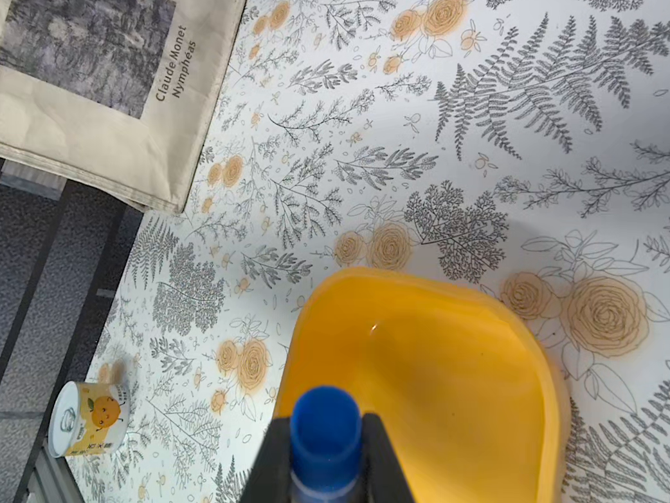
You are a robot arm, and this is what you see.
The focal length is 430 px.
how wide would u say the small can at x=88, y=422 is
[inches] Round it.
About 4 in.

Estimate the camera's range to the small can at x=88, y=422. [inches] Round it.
That's 19 in.

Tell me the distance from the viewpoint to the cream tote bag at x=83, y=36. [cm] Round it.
About 53 cm.

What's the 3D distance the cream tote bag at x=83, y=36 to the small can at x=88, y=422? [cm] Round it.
Estimated: 43 cm.

